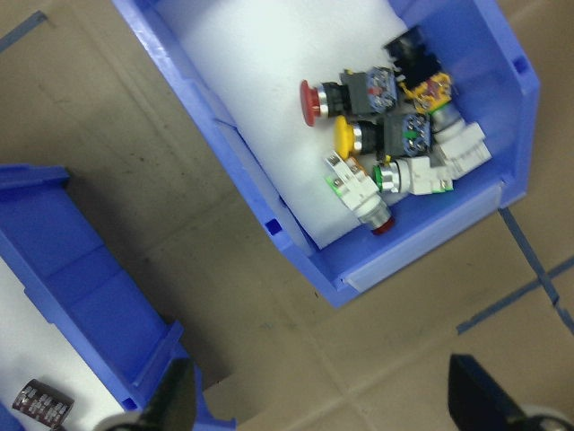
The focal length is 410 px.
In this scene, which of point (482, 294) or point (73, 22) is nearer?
point (73, 22)

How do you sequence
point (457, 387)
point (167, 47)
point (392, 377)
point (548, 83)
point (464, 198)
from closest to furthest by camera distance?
point (457, 387), point (167, 47), point (464, 198), point (548, 83), point (392, 377)

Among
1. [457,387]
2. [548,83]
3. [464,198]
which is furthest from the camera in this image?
[548,83]

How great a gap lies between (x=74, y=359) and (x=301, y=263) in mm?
267

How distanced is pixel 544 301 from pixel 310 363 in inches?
9.92

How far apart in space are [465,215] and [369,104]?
0.403ft

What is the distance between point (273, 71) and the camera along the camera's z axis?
367mm

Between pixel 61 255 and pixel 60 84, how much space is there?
0.169 meters

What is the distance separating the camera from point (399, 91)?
352mm

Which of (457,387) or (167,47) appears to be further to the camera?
(167,47)

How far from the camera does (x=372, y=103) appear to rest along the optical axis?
1.122 ft

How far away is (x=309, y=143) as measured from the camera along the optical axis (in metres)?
0.378

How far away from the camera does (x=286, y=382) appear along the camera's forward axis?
1.449 ft

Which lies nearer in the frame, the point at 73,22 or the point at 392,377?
the point at 73,22

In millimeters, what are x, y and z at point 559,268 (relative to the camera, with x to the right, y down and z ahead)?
(275, 54, 423)

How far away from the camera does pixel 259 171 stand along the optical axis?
1.162ft

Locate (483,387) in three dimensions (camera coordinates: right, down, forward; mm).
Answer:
(56, 50, 119)

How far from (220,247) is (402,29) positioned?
0.863 ft

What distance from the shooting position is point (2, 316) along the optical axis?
1.300 feet

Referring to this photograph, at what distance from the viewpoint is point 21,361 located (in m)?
0.404

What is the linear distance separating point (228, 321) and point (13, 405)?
0.696ft

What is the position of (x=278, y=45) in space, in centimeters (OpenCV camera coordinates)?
(-1.1, -14.8, 36.3)

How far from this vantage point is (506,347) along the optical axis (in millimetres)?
438
